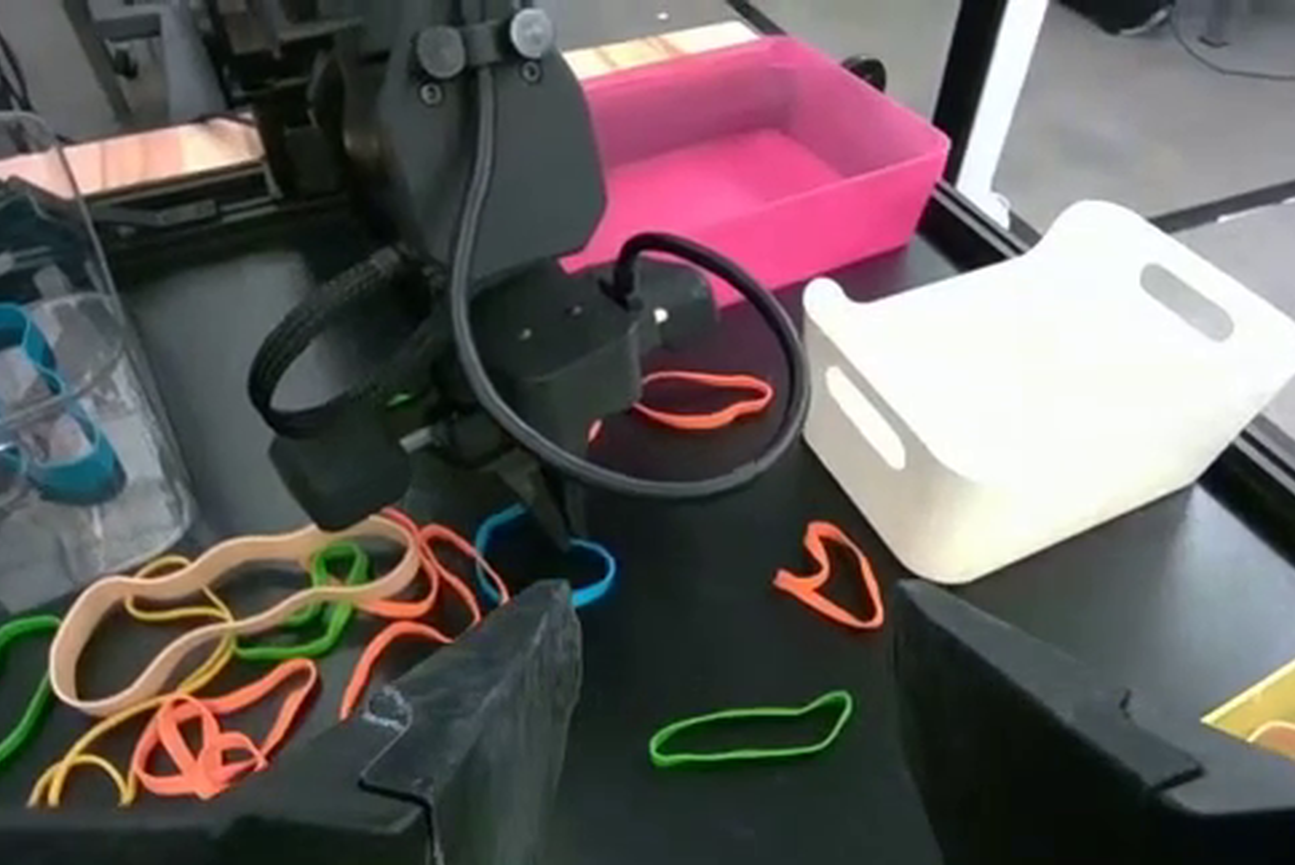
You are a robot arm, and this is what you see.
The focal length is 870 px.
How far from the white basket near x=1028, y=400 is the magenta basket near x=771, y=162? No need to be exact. About 27 centimeters.
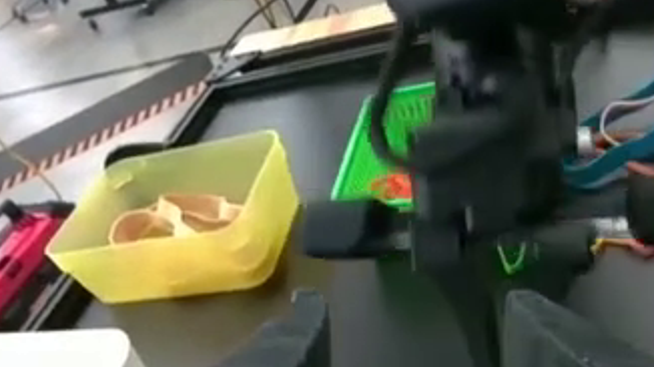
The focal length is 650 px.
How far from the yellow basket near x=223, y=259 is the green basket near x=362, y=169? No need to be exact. About 12 centimeters.
